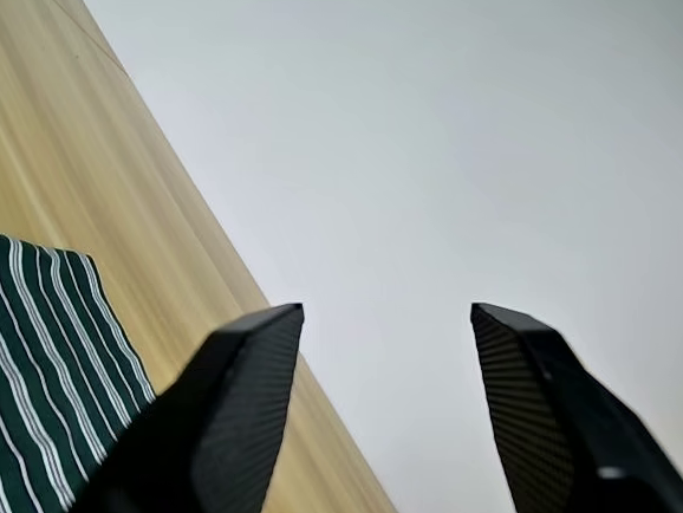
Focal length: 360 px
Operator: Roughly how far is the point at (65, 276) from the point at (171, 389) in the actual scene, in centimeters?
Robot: 30.2
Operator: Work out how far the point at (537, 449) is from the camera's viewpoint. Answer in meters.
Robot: 0.063
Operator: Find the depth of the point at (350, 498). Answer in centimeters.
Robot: 51.8
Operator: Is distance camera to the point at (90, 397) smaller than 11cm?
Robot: No
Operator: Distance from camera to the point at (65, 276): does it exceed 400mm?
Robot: No
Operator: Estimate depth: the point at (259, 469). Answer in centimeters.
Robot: 7.3
